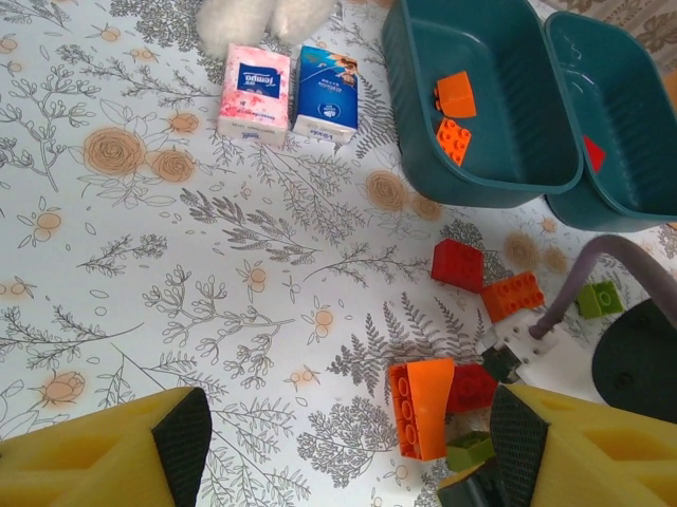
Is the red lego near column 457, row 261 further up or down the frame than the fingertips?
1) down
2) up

2) up

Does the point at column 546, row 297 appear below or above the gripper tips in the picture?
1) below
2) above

2) above

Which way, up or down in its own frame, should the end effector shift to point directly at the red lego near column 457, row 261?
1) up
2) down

2) down

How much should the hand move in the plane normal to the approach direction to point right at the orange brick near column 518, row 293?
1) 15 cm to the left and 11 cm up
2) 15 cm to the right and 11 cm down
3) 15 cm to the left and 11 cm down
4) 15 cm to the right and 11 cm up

2) 15 cm to the right and 11 cm down

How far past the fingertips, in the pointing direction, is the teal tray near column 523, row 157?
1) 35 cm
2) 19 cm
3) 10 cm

1) 35 cm

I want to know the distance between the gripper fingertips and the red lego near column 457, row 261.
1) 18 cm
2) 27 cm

2) 27 cm

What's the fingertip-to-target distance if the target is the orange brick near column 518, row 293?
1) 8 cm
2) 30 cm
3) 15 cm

2) 30 cm

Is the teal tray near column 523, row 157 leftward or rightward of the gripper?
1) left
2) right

2) right

